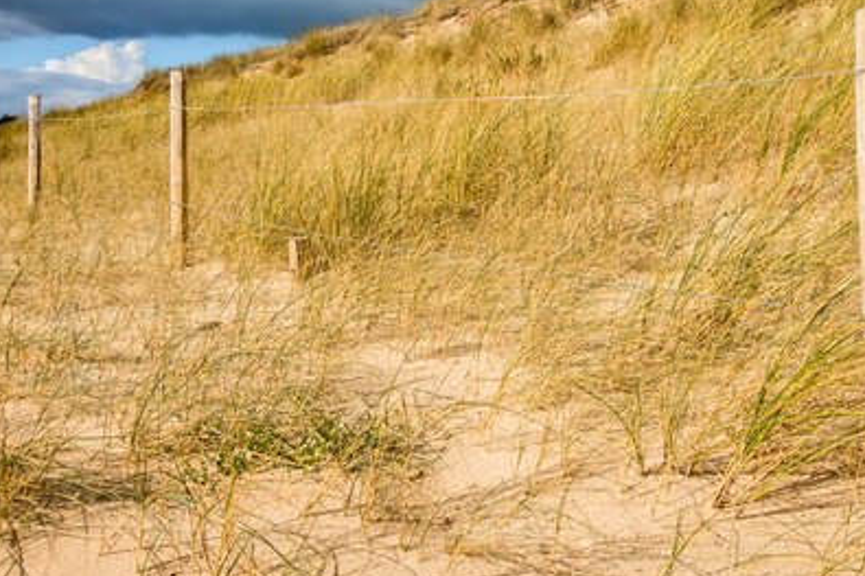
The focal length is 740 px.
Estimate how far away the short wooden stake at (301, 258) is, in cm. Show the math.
Edges: (298, 235), (300, 280)
Actual size: about 25.4 cm
Apparent size = sqrt((300 - 298)^2 + (280 - 235)^2) = 45 px
Distance = focal length * actual size / apparent size = 740 * 25.4 / 45 = 417.7 cm
